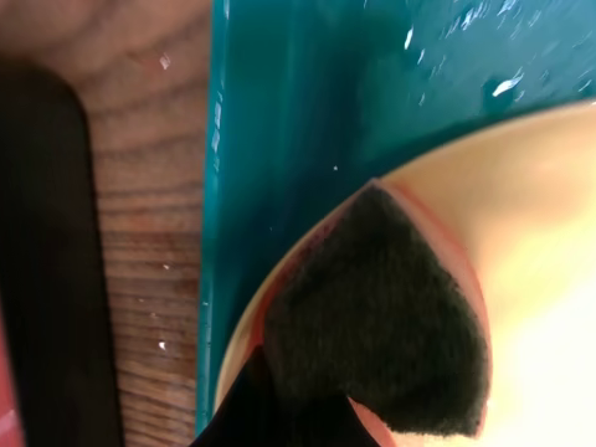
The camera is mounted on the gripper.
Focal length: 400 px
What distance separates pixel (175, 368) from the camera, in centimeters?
13.9 centimeters
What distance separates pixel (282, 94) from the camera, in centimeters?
10.2 centimeters
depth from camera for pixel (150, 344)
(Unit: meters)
0.138 meters
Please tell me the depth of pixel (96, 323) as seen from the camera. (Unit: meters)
0.128 meters
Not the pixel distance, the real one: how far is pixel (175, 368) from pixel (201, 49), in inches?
4.1 inches
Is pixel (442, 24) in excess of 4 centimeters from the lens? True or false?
true
